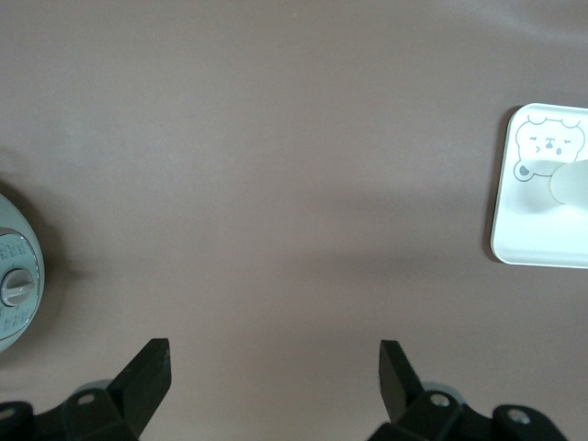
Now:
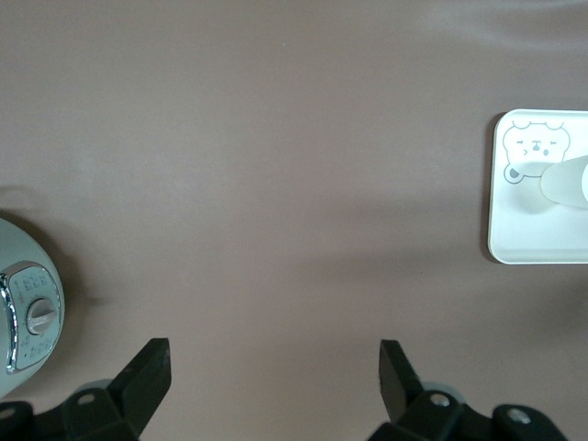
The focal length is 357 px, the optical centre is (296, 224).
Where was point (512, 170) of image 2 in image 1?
[522, 167]
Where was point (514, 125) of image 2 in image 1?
[528, 120]
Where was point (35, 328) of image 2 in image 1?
[10, 299]
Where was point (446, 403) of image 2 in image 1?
on the gripper
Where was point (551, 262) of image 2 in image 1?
[553, 265]
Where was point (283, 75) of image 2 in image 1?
[291, 48]
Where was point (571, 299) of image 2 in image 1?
[570, 303]
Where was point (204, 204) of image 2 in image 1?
[198, 180]
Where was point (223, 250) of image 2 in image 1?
[216, 230]
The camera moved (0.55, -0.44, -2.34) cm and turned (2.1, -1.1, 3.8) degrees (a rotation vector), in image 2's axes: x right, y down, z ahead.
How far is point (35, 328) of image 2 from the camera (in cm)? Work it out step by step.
In image 1: (10, 299)
Lens distortion: small
Without the rotation = (10, 299) rotated by (-2.1, 1.1, -3.8) degrees = (24, 330)
Parallax in x = 24 − 35 = -11 px
Pixels from centre = 24 − 296 = -272 px
Depth = (focal length × move right − pixels from centre × move ahead) / parallax = (357 × 0.55 − (-272) × (-2.34)) / (-11) = (196.35 − 636.48) / (-11) = -440.13 / (-11) = 40.0 cm
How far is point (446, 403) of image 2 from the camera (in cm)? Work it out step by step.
In image 1: it moves with the camera, so can't triangulate
Estimated depth ≈ 10.4 cm
